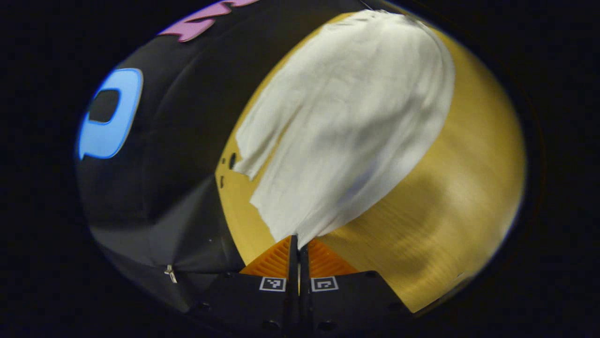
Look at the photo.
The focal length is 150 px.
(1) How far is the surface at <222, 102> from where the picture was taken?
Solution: around 0.37 m
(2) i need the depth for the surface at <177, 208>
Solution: around 0.42 m
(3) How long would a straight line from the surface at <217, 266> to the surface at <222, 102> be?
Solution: around 0.72 m
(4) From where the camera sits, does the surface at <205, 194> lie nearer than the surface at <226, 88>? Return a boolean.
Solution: false
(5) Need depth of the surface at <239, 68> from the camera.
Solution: around 0.32 m
